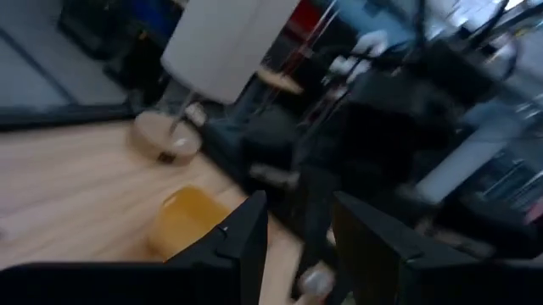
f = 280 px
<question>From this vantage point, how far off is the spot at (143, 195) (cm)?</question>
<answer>44.4</answer>
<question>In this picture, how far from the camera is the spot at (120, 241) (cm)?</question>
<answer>35.9</answer>
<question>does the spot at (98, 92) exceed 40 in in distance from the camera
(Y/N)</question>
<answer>Y</answer>
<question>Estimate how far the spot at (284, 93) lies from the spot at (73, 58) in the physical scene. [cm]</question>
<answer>206.0</answer>
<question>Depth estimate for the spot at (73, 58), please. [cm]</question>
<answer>221.3</answer>
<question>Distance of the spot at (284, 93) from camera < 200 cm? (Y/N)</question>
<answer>N</answer>
